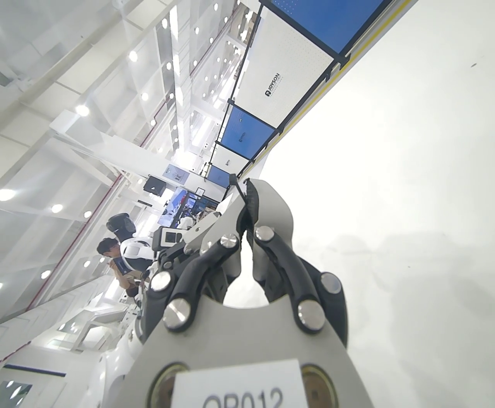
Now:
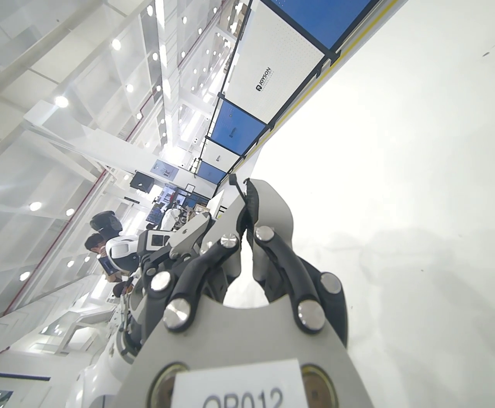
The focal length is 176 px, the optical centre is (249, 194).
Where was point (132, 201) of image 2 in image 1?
[145, 204]
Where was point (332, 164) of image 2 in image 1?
[337, 168]
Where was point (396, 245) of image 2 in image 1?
[395, 245]
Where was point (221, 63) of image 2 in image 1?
[231, 69]
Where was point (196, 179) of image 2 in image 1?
[206, 182]
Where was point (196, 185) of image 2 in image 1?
[206, 189]
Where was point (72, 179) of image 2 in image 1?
[90, 182]
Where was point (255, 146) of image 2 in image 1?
[264, 150]
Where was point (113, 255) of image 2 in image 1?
[127, 256]
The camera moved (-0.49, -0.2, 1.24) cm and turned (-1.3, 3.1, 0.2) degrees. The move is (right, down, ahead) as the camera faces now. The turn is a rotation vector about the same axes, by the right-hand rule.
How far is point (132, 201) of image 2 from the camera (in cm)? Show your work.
Match in image 1: (145, 204)
Lens distortion: small
Corrected for the turn = (145, 204) rotated by (1.3, -3.1, -0.2) degrees = (132, 201)
Shift in x = 132 − 132 = 0 px, too small to triangulate
Depth by eye ≈ 540.6 cm
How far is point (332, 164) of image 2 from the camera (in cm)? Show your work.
Match in image 1: (337, 168)
Lens distortion: small
Corrected for the turn = (337, 168) rotated by (1.3, -3.1, -0.2) degrees = (326, 164)
Shift in x = 326 − 332 = -6 px, too small to triangulate
Depth by eye ≈ 26.2 cm
